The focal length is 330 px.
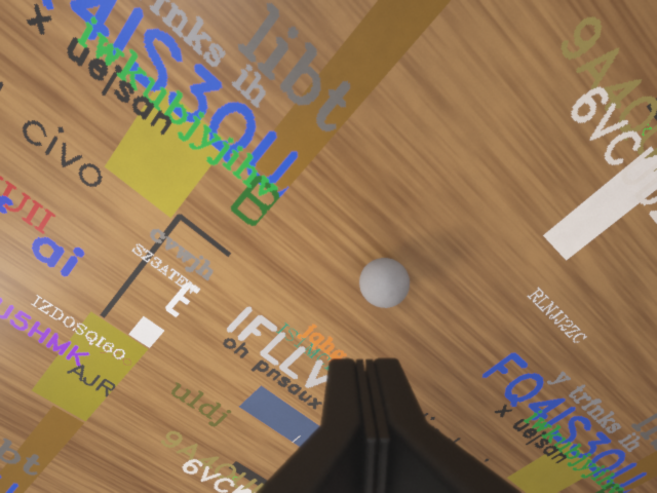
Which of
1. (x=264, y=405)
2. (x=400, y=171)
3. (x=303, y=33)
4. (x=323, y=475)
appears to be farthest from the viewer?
(x=264, y=405)

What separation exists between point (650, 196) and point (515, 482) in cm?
21.3

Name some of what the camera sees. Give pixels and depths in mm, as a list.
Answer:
- ball [384,282]: 161 mm

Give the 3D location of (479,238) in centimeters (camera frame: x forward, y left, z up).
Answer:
(17.8, -8.1, 0.4)

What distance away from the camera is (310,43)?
148mm

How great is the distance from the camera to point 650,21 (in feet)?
0.47

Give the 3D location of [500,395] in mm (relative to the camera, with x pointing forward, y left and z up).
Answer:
(215, -112, -97)

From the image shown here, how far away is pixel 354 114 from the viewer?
0.16 metres

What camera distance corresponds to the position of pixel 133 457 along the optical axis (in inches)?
9.46

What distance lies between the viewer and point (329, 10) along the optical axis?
5.64 inches

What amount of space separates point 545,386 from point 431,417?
0.245 ft

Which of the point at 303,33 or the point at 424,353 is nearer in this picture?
the point at 303,33

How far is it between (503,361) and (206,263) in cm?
18.8

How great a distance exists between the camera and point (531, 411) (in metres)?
0.22

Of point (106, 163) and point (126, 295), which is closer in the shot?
point (106, 163)

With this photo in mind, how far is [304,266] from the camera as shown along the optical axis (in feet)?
0.61

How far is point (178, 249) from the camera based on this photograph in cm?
18.3

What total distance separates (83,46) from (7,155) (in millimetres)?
70
